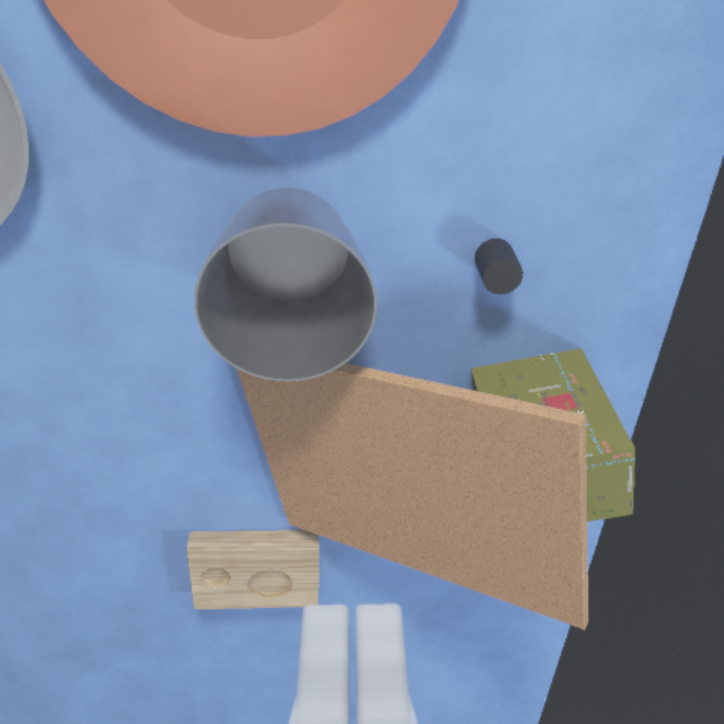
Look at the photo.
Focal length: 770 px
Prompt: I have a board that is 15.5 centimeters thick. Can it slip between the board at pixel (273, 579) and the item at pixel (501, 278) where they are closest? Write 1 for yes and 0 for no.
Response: 1

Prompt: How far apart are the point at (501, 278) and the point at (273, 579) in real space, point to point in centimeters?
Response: 29.5 centimeters.

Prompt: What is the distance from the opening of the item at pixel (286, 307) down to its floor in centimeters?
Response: 6.4 centimeters.

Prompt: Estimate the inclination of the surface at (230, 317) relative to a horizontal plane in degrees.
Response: 81°.

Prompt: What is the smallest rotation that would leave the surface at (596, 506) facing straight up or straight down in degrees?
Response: 0°.

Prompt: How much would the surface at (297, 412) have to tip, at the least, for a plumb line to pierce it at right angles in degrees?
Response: 35°.

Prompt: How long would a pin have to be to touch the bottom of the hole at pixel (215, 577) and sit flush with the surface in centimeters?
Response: 0.5 centimeters.

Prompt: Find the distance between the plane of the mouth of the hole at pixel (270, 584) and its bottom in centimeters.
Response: 0.6 centimeters.

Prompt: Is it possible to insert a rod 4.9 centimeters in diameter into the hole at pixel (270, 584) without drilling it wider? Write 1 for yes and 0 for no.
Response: 0

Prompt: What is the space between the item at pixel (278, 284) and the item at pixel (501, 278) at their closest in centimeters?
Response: 6.8 centimeters.

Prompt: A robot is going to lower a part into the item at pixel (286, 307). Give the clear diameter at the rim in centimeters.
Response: 8.6 centimeters.

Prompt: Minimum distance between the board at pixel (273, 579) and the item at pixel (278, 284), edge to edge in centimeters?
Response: 19.1 centimeters.

